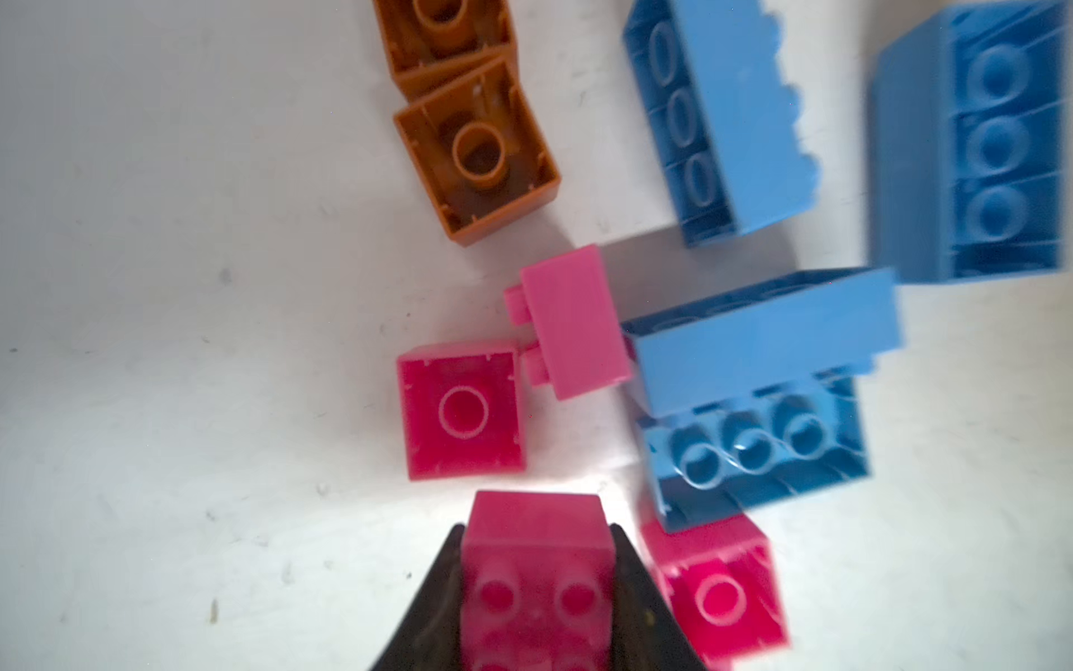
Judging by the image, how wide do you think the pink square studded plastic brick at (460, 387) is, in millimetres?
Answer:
32 mm
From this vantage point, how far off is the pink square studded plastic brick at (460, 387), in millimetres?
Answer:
101 mm
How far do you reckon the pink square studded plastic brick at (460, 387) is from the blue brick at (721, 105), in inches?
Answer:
3.5 in
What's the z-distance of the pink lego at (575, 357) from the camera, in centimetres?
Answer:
9.0 cm
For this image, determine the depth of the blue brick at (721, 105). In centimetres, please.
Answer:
8.5 cm
